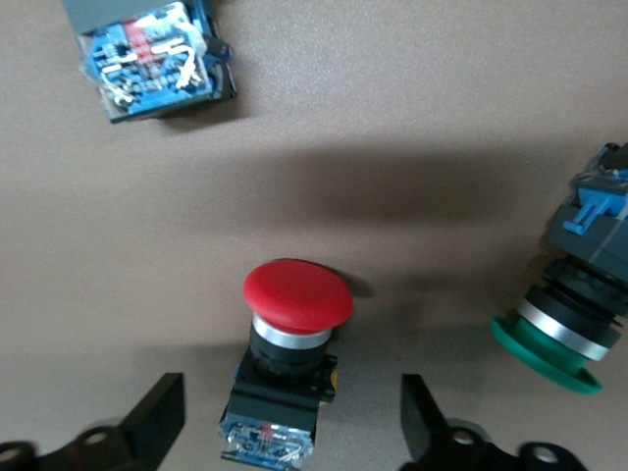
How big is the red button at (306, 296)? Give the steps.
Physical size: about 4.0 cm
Edges: (244, 296), (350, 296)
Apparent size = 350 - 244 = 106 px
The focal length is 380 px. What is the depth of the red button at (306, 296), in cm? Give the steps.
Depth = focal length * physical size / apparent size = 380 * 4.0 / 106 = 14.3 cm
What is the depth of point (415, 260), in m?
0.149
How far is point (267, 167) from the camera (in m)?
0.140
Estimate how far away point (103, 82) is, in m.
0.112
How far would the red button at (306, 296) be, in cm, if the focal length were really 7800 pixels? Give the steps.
Depth = focal length * physical size / apparent size = 7800 * 4.0 / 106 = 294.3 cm
